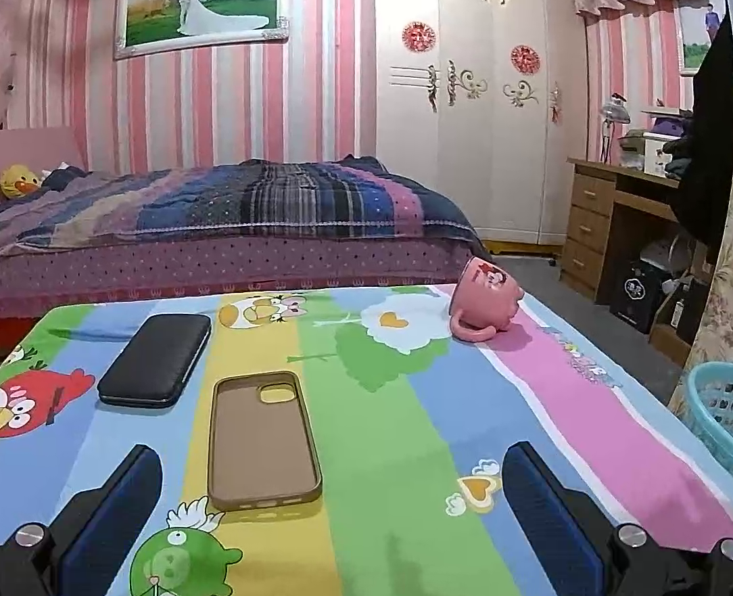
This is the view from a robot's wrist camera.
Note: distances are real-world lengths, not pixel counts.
Find the distance between point [212, 41] and point [473, 492].
323.3 centimetres
the depth at point [387, 311]?
50.9 centimetres
Give me the depth of point [438, 174].
253.9 centimetres
How far away from the viewer does point [618, 502] sit?
23.4 centimetres
